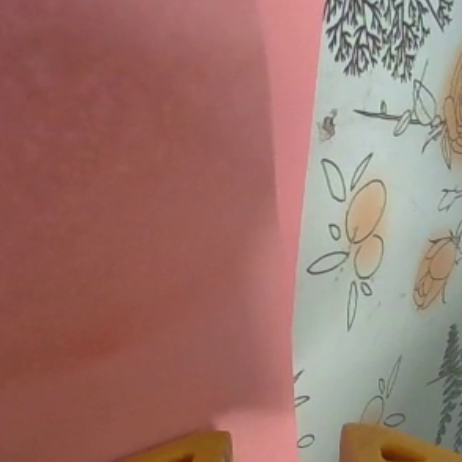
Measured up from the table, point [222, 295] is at 0.000 metres.
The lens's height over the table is 0.057 metres.
